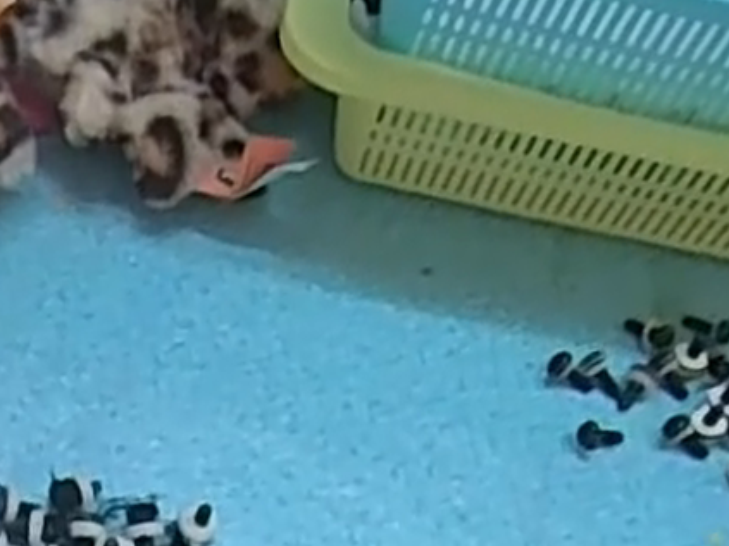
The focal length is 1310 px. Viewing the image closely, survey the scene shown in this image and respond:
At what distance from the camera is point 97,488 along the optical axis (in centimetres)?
40.8

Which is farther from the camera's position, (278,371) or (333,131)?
(333,131)

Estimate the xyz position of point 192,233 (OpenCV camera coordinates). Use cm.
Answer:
(-6.4, -1.5, 48.7)

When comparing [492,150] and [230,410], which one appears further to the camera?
[492,150]

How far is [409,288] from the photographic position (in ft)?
1.61

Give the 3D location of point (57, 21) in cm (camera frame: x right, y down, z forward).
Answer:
(-10.8, -8.9, 45.9)

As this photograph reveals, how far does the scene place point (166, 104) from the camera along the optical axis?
47.6cm

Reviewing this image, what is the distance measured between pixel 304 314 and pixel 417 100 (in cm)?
8.3

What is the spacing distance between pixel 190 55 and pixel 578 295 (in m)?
0.17

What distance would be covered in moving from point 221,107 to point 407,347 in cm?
11.3

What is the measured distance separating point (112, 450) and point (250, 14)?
0.558ft

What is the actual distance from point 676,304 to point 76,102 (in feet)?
0.76

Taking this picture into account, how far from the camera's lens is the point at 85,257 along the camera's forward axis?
1.542ft

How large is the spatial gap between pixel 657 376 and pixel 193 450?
0.17 m

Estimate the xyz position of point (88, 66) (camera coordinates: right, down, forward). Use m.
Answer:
(-0.098, -0.075, 0.468)

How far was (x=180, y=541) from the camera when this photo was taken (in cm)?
40.5

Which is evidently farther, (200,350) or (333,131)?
(333,131)

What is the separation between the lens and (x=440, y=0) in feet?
1.44

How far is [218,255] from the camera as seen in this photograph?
1.585 ft

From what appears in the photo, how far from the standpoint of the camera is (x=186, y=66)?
0.50m

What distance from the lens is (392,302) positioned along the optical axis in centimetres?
48.5
